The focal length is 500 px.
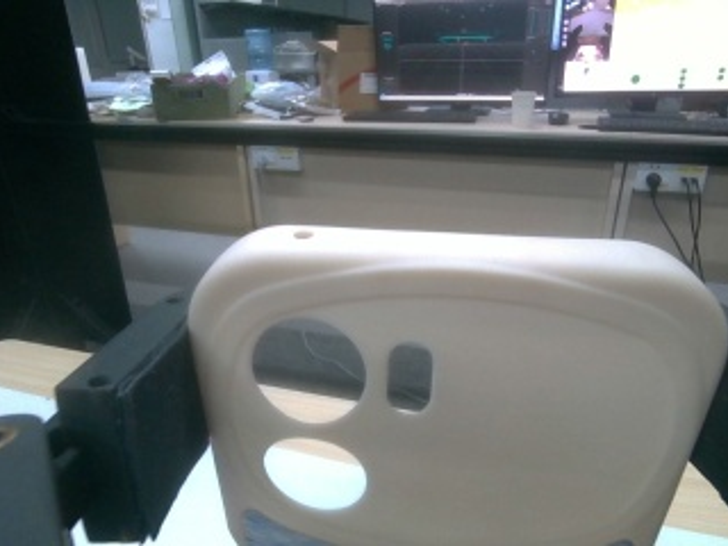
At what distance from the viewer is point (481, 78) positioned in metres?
1.711

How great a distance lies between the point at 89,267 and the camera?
1431 millimetres

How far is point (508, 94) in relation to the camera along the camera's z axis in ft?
5.605

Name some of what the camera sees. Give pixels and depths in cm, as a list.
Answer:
- case [565,376]: 7.0 cm

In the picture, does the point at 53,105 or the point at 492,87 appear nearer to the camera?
the point at 53,105

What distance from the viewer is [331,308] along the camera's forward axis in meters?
0.073

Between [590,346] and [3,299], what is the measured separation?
171.2 cm

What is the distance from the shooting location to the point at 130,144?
5.950 feet

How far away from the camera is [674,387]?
0.069 metres

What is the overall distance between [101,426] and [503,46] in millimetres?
1833

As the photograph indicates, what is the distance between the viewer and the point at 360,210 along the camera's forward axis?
5.464 feet

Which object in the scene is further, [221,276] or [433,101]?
[433,101]

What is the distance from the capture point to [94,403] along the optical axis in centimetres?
6.4

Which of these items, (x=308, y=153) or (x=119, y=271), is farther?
(x=308, y=153)

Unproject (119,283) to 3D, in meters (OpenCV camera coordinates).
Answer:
(-0.697, 0.029, 1.442)

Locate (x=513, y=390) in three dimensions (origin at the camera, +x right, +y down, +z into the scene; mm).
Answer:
(22, 17, 72)

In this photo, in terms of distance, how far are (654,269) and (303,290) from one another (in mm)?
49

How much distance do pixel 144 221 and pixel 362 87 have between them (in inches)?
38.85
